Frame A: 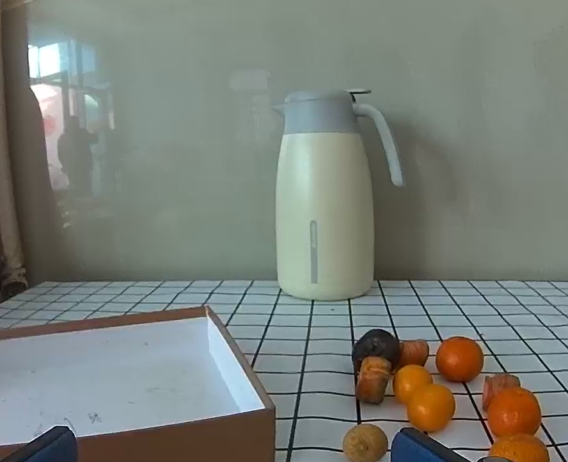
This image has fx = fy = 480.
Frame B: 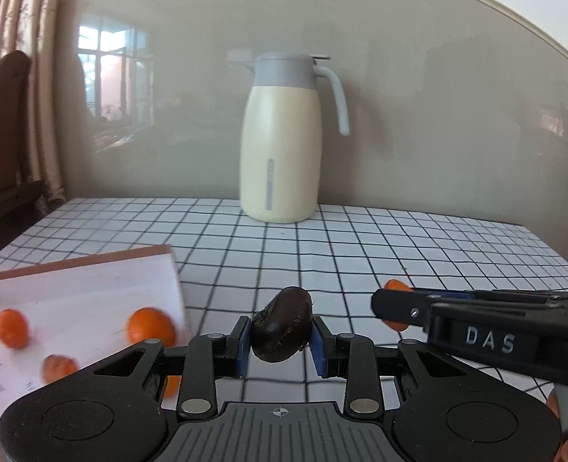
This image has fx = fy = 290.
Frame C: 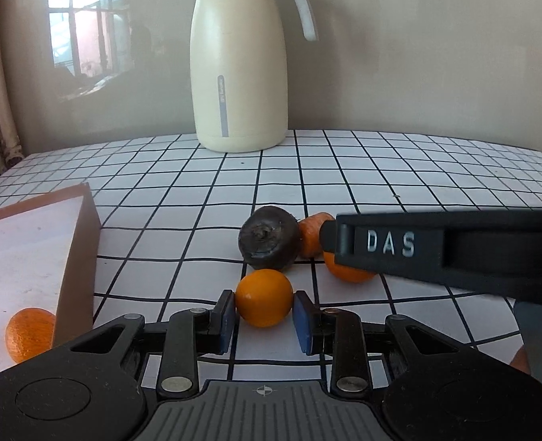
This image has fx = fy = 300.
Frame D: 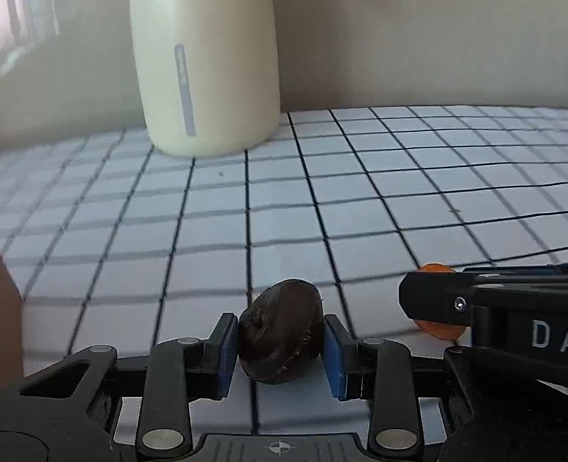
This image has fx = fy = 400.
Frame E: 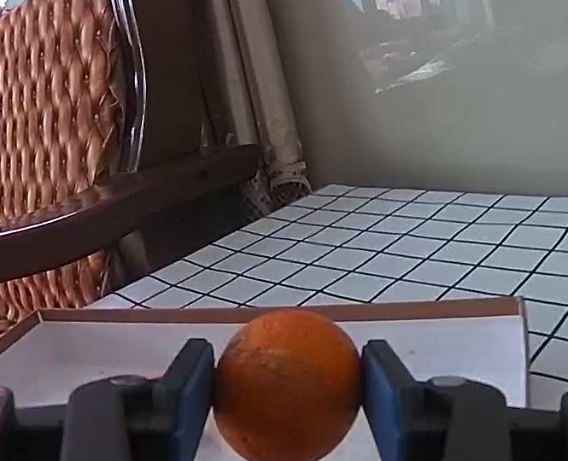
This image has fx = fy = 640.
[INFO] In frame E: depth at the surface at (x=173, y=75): 29.5 inches
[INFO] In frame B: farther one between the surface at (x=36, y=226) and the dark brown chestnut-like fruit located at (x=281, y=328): the surface at (x=36, y=226)
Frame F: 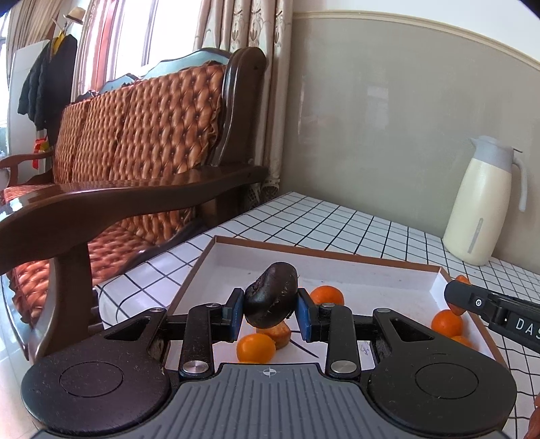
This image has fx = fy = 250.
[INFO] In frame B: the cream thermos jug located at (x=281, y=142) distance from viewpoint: 16.2 inches
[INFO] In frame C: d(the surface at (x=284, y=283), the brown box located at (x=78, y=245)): 5.4 inches
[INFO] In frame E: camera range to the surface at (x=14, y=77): 37.1 inches
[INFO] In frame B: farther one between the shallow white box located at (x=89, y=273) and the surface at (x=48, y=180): the surface at (x=48, y=180)
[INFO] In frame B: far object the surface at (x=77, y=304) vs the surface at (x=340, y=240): the surface at (x=340, y=240)
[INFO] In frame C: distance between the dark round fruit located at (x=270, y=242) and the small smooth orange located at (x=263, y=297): 2.2 inches
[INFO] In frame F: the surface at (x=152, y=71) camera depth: 28.3 inches
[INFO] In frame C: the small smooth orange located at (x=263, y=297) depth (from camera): 5.4 inches
